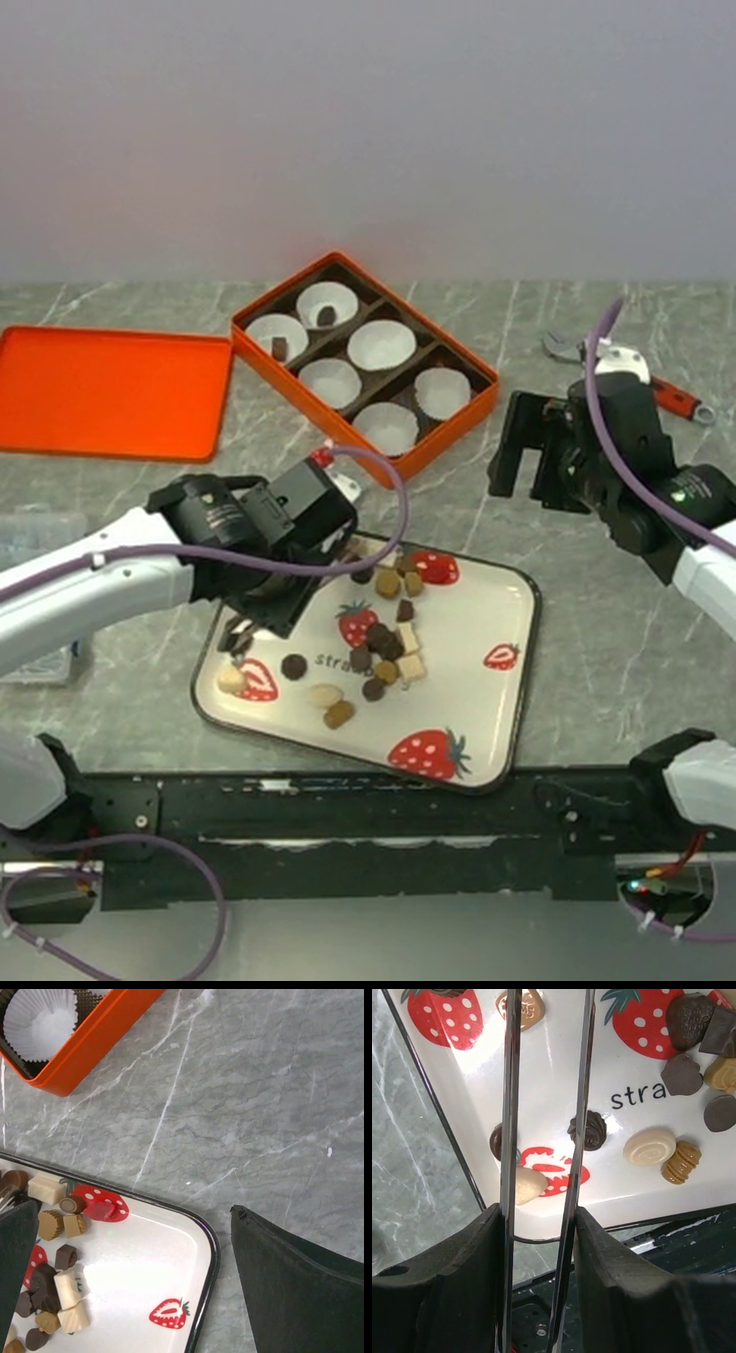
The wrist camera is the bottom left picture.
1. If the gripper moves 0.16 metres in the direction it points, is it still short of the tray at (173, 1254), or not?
No
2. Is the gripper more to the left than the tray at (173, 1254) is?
Yes
